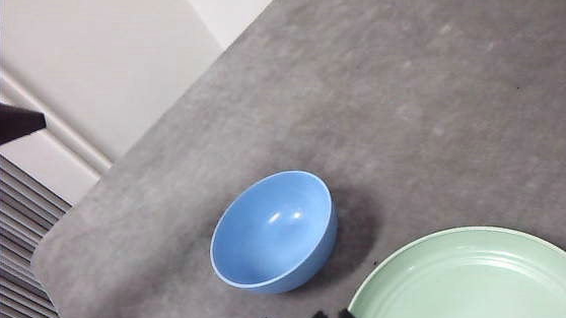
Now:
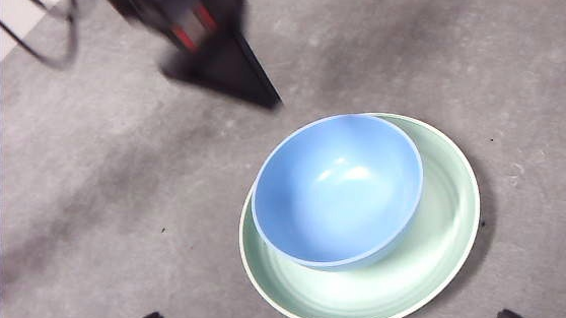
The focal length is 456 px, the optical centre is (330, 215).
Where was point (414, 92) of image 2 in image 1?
[551, 203]
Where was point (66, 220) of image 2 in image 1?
[182, 292]
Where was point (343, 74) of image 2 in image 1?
[468, 171]
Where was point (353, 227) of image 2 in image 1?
out of view
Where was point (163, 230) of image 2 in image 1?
out of view
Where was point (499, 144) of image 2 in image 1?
out of view
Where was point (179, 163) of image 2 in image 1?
hidden
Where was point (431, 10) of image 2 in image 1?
out of view
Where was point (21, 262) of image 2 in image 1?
out of view
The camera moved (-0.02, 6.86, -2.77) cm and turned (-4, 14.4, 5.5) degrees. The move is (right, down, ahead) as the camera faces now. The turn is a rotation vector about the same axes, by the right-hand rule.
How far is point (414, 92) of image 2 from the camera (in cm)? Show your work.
Same point in image 1: (551, 203)
Lens distortion: small
Without the rotation = (551, 203) rotated by (4, -14.4, -5.5) degrees = (420, 159)
Shift in y = 159 − 92 = 67 px
Pixels from centre = 159 − 215 = -56 px
Depth = (focal length × move down − pixels from centre × move ahead) / shift = (456 × 6.86 − (-56) × (-2.77)) / 67 = (3128.16 − 155.12) / 67 = 2973.04 / 67 = 44.4 cm
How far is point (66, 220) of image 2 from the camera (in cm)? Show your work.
Same point in image 1: (182, 292)
Lens distortion: small
Without the rotation = (182, 292) rotated by (4, -14.4, -5.5) degrees = (52, 288)
Shift in y = 288 − 220 = 68 px
Pixels from centre = 288 − 215 = 73 px
Depth = (focal length × move down − pixels from centre × move ahead) / shift = (456 × 6.86 − 73 × (-2.77)) / 68 = (3128.16 − (-202.21)) / 68 = 3330.37 / 68 = 49.0 cm
